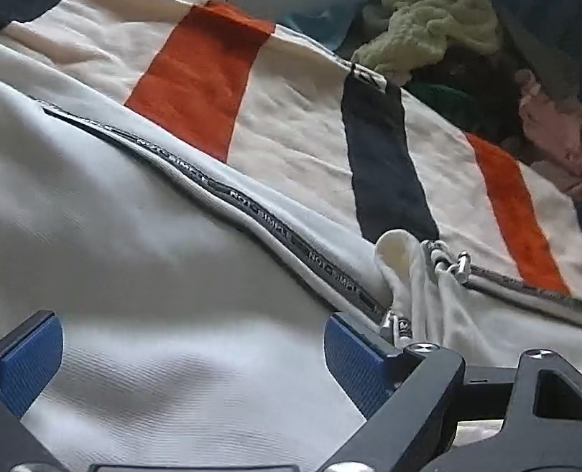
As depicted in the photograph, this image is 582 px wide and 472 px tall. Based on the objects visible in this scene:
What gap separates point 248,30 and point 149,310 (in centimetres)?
45.3

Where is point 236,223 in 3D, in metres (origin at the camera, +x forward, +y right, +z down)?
(0.271, -0.028, -0.006)

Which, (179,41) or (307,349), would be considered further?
(179,41)

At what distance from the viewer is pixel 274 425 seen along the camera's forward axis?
19.0 centimetres

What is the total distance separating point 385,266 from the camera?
33.4 cm

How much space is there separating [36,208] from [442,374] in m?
0.160

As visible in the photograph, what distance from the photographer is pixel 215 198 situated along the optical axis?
26.6 cm

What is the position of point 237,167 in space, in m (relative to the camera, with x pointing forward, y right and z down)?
(0.395, -0.039, -0.051)

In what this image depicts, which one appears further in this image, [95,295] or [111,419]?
[95,295]

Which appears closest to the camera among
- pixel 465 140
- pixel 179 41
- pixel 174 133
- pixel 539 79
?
pixel 174 133

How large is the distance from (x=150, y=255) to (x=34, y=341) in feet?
0.352

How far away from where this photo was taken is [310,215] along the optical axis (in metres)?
0.347

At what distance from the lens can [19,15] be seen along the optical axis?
1.220ft

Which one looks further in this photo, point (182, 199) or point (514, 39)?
point (514, 39)

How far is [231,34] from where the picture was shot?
56.0 centimetres

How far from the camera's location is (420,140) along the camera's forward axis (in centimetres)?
64.5

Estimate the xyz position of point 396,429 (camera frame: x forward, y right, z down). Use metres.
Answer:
(0.079, 0.017, 0.030)

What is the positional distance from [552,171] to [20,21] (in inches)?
52.84

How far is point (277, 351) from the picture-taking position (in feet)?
0.765

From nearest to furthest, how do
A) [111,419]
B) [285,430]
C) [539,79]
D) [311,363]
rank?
[111,419]
[285,430]
[311,363]
[539,79]

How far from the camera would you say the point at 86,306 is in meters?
0.188

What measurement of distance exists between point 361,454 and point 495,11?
1699mm

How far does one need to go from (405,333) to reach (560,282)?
34.9 centimetres
